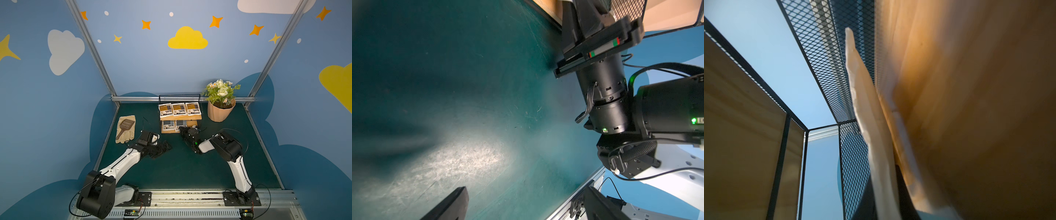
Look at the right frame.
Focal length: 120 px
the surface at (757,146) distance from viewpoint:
5.5 inches
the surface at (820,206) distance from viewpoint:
20.7 inches
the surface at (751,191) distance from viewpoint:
4.9 inches
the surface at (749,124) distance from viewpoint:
5.3 inches
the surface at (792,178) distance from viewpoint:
7.4 inches
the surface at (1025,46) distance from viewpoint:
1.1 inches
